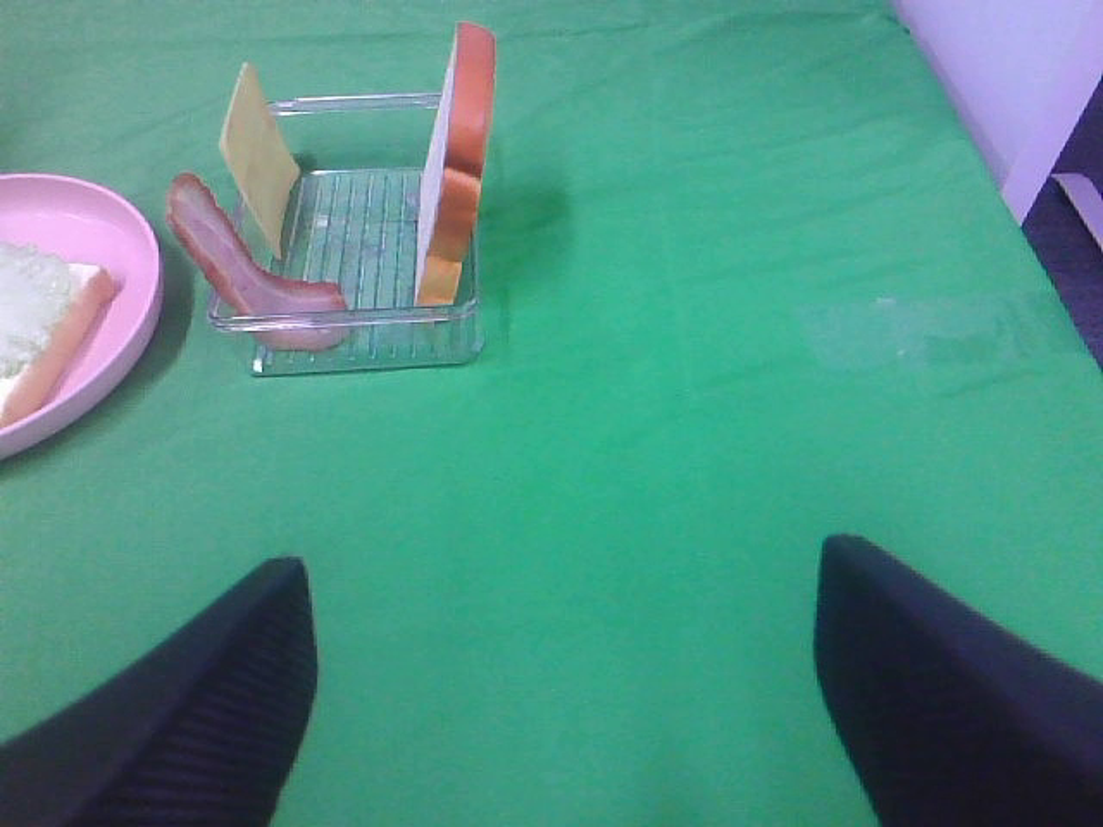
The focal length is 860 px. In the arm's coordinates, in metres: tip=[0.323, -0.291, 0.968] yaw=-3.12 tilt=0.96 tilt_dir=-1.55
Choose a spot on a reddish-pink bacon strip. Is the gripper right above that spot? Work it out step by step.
Reddish-pink bacon strip: at (200, 224)
Going straight down, the gripper lands: below the picture
Gap right in the picture ≈ -0.164 m
Gap up in the picture ≈ 0.260 m
Picture right, in the arm's axes = (cos(yaw), sin(yaw)) = (cos(-3.12), sin(-3.12)) = (-1.000, -0.022)
Picture up, in the arm's axes = (-sin(yaw), cos(yaw)) = (0.022, -1.000)
Move = gap right * picture right + gap up * picture up = -0.164 * (-1.000, -0.022) + 0.260 * (0.022, -1.000) = (0.170, -0.256) m
Target = tip + move = (0.323, -0.291) + (0.170, -0.256) = (0.493, -0.547) m
Distance to move = sqrt(0.170^2 + (-0.256)^2) = 0.307 m
Lined up (within 0.02 m)? 0.307 >= 0.02, so no
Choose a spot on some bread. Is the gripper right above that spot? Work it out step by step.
Bread: at (56, 323)
Going straight down, the gripper lands: below the picture
Gap right in the picture ≈ -0.248 m
Gap up in the picture ≈ 0.237 m
Picture right, in the arm's axes = (cos(yaw), sin(yaw)) = (cos(-3.12), sin(-3.12)) = (-1.000, -0.022)
Picture up, in the arm's axes = (-sin(yaw), cos(yaw)) = (0.022, -1.000)
Move = gap right * picture right + gap up * picture up = -0.248 * (-1.000, -0.022) + 0.237 * (0.022, -1.000) = (0.253, -0.232) m
Target = tip + move = (0.323, -0.291) + (0.253, -0.232) = (0.576, -0.523) m
Distance to move = sqrt(0.253^2 + (-0.232)^2) = 0.343 m
Lined up (within 0.02 m)? 0.343 >= 0.02, so no
